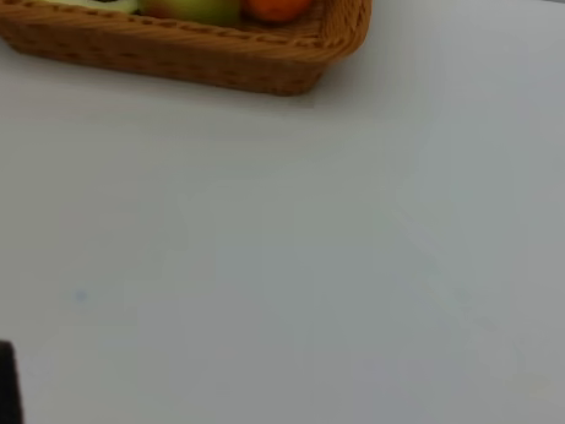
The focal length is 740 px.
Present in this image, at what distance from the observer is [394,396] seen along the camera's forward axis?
401 mm

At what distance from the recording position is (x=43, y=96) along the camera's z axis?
1.747 feet

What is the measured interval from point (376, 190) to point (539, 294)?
122 millimetres

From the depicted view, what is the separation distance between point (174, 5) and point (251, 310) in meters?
0.22

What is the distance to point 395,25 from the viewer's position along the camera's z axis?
62.1 cm

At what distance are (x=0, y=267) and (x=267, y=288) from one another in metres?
0.16

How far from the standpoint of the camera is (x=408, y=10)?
25.03 inches

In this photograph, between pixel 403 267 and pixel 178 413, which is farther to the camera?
pixel 403 267

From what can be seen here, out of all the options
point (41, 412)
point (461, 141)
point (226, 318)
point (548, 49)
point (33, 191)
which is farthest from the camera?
point (548, 49)

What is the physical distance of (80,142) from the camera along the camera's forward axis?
50.5 centimetres

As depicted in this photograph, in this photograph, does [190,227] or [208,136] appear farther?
[208,136]

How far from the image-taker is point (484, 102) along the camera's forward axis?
56.4 centimetres

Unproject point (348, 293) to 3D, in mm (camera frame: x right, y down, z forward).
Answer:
(39, 49, 441)

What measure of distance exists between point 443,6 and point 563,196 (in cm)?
22.5

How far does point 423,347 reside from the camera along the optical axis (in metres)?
0.42

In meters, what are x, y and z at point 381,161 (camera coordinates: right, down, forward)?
(0.070, -0.036, 0.515)

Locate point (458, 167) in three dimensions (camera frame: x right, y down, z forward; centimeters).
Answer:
(12.4, -3.1, 51.7)

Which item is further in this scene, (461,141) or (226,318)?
(461,141)

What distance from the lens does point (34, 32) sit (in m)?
0.51

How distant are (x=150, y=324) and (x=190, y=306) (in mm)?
25

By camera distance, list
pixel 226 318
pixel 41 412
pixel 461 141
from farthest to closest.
pixel 461 141 > pixel 226 318 > pixel 41 412

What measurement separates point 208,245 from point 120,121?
0.413 feet

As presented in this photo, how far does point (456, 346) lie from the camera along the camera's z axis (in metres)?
0.42
